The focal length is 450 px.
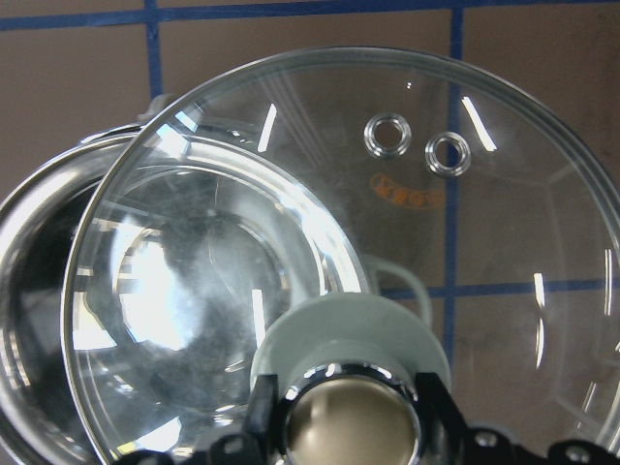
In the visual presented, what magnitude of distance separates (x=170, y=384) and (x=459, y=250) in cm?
25.8

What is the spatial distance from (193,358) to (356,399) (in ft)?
0.430

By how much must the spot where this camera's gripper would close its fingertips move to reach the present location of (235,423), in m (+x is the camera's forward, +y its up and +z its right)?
(0.076, -0.042, -0.053)

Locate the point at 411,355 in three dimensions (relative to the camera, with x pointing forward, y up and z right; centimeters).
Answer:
(14.7, -4.1, 3.1)

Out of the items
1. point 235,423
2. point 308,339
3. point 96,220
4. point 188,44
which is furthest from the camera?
point 188,44

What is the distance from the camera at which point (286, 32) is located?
1.158ft

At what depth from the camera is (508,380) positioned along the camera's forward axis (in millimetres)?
406

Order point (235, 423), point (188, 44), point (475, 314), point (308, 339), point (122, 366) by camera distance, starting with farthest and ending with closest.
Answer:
point (475, 314), point (188, 44), point (235, 423), point (122, 366), point (308, 339)

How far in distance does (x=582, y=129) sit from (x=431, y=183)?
14.8 cm

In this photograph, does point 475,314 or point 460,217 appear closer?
point 460,217

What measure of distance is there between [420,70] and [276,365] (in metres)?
0.121

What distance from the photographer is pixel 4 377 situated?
0.863 feet

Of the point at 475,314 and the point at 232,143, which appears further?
the point at 475,314

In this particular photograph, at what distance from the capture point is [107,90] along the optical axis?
35.9cm

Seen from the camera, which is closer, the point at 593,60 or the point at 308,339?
the point at 308,339

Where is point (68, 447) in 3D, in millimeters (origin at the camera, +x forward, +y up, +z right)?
(274, -134, -153)

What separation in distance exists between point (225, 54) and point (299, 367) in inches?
11.43

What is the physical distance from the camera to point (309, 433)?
0.411ft

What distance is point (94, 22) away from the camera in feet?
1.148

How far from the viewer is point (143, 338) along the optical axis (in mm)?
220

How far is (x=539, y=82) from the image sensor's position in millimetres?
362

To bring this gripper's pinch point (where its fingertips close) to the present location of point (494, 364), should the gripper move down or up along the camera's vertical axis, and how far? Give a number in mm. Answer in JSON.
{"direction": "down", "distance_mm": 62}

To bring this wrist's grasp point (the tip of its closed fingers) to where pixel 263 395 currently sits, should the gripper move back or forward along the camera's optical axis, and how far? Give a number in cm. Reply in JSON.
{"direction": "back", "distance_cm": 2.2}

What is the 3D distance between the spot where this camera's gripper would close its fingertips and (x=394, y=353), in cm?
2.9

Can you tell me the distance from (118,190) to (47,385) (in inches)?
6.57

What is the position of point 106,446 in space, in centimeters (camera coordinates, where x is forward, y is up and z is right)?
(19.9, -9.7, -9.4)

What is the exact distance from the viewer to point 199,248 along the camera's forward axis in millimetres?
226
